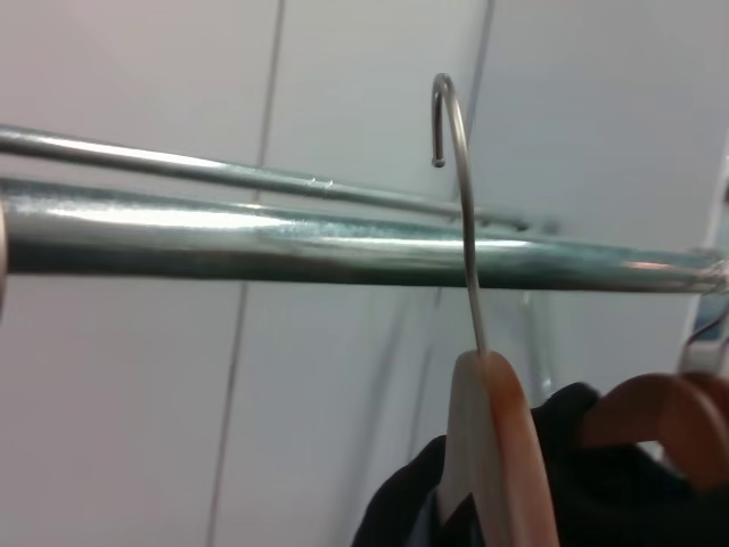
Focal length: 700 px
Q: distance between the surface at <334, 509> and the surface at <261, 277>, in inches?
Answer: It comes to 42.3 inches.
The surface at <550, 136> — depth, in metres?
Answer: About 1.129 metres.
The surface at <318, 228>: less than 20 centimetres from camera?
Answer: no
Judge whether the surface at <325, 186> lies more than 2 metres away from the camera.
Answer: no
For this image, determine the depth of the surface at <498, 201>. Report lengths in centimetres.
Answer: Close to 120.2 centimetres.
